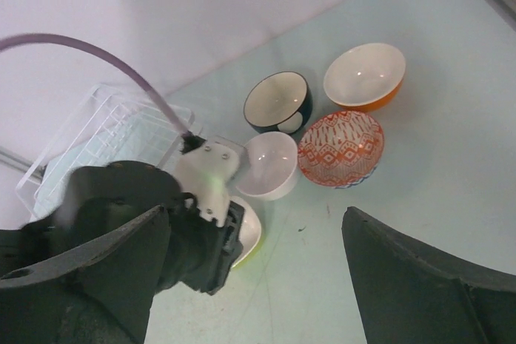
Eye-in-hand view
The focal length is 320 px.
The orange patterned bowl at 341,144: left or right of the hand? With the gripper as reference, the orange patterned bowl at 341,144 sits to the right.
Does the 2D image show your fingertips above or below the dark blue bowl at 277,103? In the 2D image, the fingertips are below the dark blue bowl at 277,103.
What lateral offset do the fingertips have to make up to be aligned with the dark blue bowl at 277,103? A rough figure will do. Relative to the jaws, the side-to-side position of the dark blue bowl at 277,103 is 4 cm to the right.
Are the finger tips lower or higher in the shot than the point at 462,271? The finger tips are higher in the shot.
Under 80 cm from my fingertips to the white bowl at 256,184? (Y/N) Y
